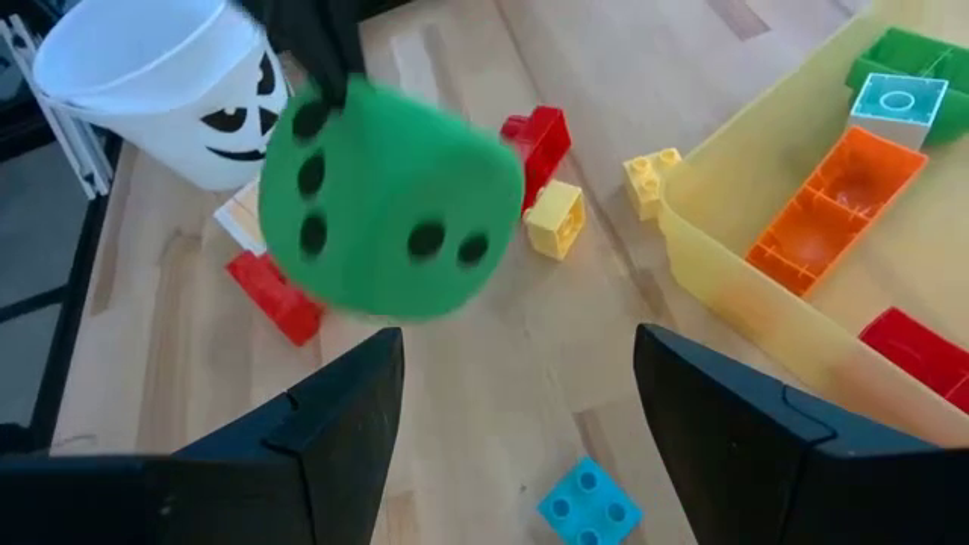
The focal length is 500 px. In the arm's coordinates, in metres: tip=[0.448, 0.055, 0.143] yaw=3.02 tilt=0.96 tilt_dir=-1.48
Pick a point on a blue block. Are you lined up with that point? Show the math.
Blue block: at (588, 500)
Spot straight below the gripper: (592, 465)
Offset right in the image ≈ -0.003 m
Offset up in the image ≈ -0.014 m
Image right, in the arm's axes = (cos(yaw), sin(yaw)) = (cos(3.02), sin(3.02)) = (-0.993, 0.121)
Image up, in the arm's axes = (-sin(yaw), cos(yaw)) = (-0.121, -0.993)
Move = offset right × image right + offset up × image up = -0.003 × (-0.993, 0.121) + (-0.014) × (-0.121, -0.993) = (0.005, 0.014) m
Goal = tip + move = (0.448, 0.055) + (0.005, 0.014) = (0.453, 0.069) m
Length of the move = √(0.005² + 0.014²) = 0.015 m
Lined up (within 0.02 m)? 0.015 < 0.02, so yes
